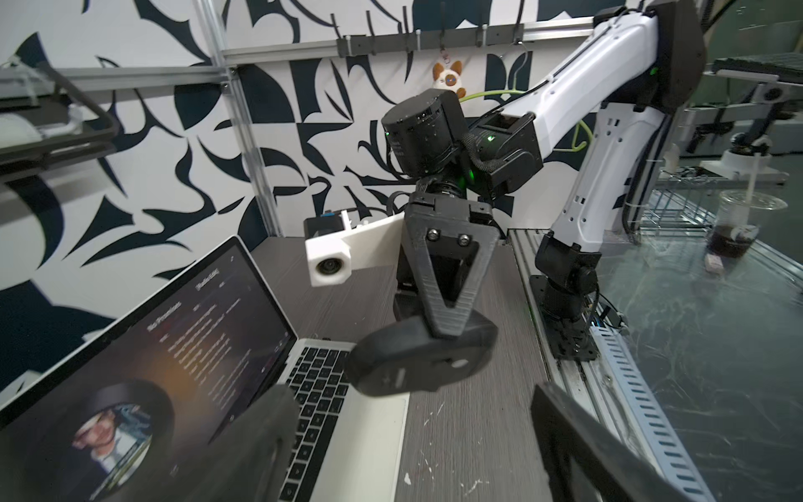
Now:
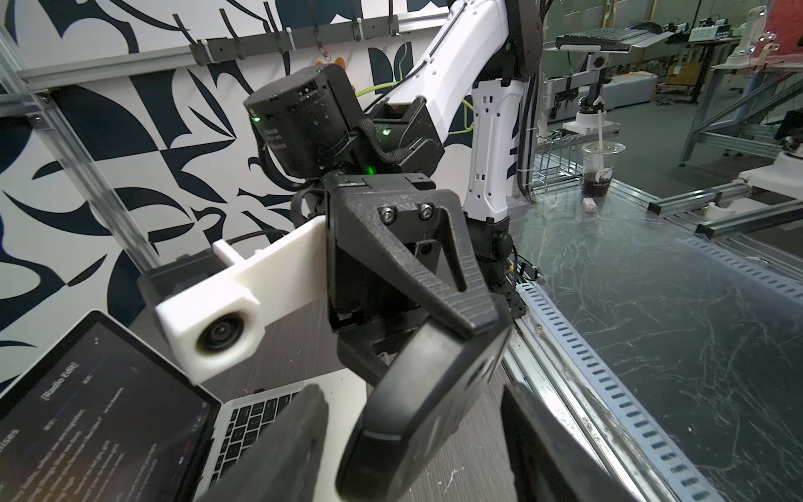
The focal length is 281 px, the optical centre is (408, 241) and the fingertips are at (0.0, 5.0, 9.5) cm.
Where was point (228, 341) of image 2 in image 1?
[332, 271]
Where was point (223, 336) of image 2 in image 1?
[330, 267]
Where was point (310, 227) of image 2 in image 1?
[394, 219]
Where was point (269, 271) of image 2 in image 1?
[363, 240]
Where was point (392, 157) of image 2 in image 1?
[485, 167]
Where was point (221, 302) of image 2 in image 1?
[332, 250]
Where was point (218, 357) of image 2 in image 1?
[326, 277]
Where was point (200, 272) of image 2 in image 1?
[329, 227]
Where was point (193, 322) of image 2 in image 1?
[318, 255]
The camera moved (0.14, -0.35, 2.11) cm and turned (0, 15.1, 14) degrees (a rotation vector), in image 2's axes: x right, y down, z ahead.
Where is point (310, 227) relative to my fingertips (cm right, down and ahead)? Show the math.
Match in image 1: (394, 219)
Lens distortion: small
Without the rotation = (394, 219) rotated by (0, -15.1, -14) degrees = (312, 231)
Disparity in y = 231 - 227 = 4 px, too small to triangulate
Depth ≈ 14.3 cm
Right of the camera = (x - centre x) × depth / focal length = (310 - 408) × 14.3 / 281 = -5.0 cm
Down from the camera = (y - centre y) × depth / focal length = (227 - 241) × 14.3 / 281 = -0.7 cm
From the fingertips = (right, down, depth) - fingertips = (-5.0, -0.7, 14.3) - (0.0, 5.0, 9.5) = (-5.0, -5.7, 4.8) cm
Between the fingers? no
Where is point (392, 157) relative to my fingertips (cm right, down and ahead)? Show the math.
Match in image 1: (485, 167)
Lens distortion: small
Without the rotation = (485, 167) rotated by (0, -15.1, -14) degrees = (390, 162)
Disparity in y = 162 - 157 = 5 px, too small to triangulate
Depth ≈ 23.1 cm
Right of the camera ≈ -1.3 cm
Down from the camera ≈ -6.5 cm
From the fingertips = (right, down, depth) - fingertips = (-1.3, -6.5, 23.1) - (0.0, 5.0, 9.5) = (-1.3, -11.5, 13.6) cm
Between the fingers? no
